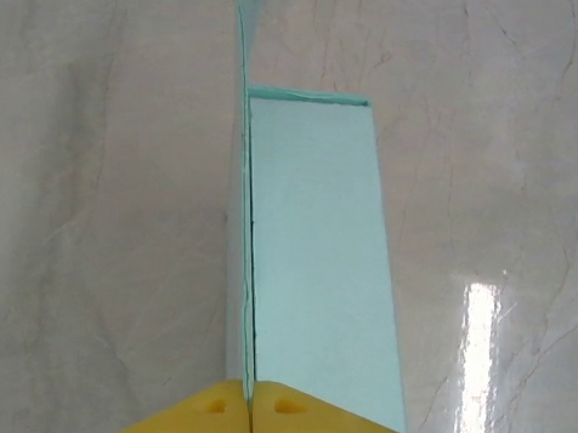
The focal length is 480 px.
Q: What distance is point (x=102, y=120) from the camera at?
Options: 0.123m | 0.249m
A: 0.249m
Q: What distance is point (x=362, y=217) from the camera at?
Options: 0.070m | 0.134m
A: 0.134m
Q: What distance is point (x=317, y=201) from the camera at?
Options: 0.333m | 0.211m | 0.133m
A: 0.133m
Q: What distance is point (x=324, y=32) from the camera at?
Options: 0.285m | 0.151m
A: 0.285m
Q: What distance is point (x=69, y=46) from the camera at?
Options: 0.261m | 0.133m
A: 0.261m
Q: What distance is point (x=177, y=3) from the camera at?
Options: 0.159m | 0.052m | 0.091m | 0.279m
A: 0.279m
